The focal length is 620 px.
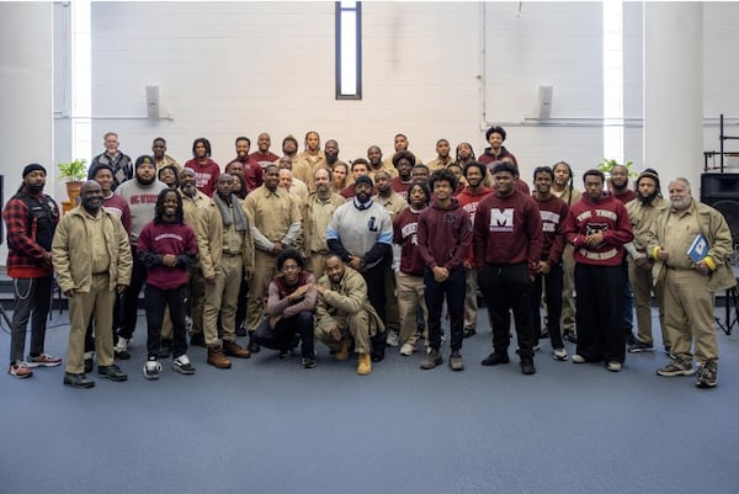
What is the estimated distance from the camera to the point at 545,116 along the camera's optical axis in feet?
34.4

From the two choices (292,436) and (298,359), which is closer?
(292,436)

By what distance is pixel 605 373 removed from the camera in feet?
14.8

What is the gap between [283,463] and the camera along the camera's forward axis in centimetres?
302

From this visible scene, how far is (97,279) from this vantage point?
4406 millimetres

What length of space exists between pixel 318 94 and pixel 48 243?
255 inches

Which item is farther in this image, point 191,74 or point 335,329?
point 191,74

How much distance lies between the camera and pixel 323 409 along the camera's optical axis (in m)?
3.80

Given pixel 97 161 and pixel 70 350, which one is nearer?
pixel 70 350

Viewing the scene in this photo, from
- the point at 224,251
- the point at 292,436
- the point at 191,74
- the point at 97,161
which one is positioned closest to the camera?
the point at 292,436

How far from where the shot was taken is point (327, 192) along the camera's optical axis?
18.1ft

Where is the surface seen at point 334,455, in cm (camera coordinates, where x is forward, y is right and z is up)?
(311, -18, -104)

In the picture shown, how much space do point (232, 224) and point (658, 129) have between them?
20.4 ft

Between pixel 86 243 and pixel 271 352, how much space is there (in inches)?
65.7

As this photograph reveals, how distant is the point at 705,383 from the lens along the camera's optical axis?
4188 millimetres

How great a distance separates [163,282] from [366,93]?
21.9ft

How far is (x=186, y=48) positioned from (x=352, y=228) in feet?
22.3

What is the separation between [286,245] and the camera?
534cm

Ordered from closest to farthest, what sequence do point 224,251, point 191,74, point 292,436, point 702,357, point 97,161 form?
point 292,436 → point 702,357 → point 224,251 → point 97,161 → point 191,74

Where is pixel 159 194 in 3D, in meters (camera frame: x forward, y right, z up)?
(4.89, -1.65, 0.42)

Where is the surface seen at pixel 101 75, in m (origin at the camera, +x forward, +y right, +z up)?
(10.42, -4.50, 2.87)

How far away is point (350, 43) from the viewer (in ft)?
34.6

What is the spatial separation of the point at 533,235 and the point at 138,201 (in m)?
3.20
